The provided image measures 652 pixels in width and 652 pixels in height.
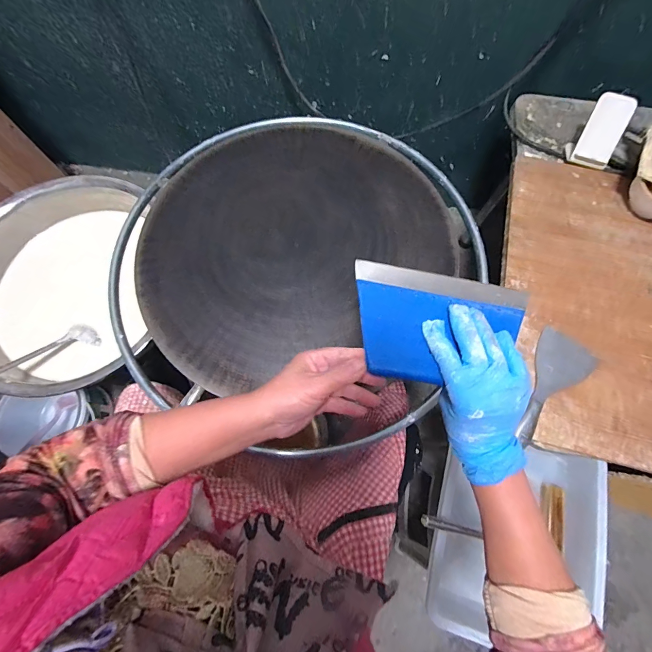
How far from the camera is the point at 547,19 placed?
70.0cm

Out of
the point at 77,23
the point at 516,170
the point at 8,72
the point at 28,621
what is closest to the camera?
the point at 28,621

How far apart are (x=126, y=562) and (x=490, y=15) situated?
1055 mm

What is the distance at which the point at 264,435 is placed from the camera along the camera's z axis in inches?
12.89

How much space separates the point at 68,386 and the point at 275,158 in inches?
25.81

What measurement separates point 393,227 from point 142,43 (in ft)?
2.769

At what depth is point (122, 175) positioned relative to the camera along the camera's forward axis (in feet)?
4.428

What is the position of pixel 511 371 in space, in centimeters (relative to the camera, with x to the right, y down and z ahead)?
(18.0, 4.4, 33.5)

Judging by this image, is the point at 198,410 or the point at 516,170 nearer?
the point at 198,410

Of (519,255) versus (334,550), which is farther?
(519,255)

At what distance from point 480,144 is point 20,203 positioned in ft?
4.293

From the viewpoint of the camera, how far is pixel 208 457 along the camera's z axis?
1.059ft

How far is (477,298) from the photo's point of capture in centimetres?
38.4

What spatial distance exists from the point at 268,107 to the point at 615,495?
5.232 feet

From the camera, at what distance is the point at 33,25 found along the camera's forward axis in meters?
0.793

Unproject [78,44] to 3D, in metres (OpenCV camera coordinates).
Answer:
(-0.655, -0.745, 0.848)

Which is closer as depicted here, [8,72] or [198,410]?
[198,410]

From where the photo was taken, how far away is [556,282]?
0.622 m

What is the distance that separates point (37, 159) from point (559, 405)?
1552 mm

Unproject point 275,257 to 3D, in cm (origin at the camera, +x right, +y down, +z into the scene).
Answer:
(-9.2, -12.4, 60.2)

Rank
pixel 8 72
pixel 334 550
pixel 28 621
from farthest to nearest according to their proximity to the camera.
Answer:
pixel 8 72 → pixel 334 550 → pixel 28 621

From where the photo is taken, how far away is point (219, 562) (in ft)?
0.838

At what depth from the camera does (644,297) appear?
625 millimetres
